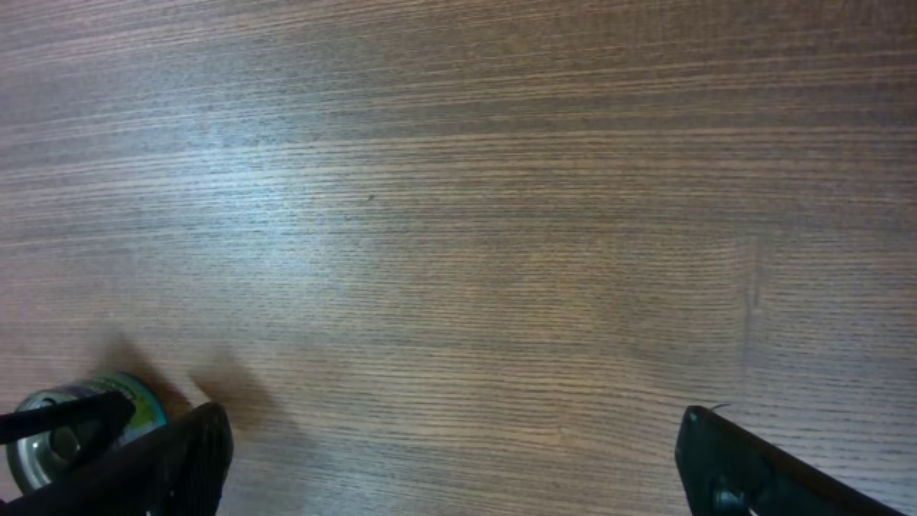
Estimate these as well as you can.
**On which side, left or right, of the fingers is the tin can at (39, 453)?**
left

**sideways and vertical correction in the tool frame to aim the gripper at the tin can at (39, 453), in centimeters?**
left 21.2 cm / down 11.8 cm

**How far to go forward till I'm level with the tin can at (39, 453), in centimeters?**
9.9 cm

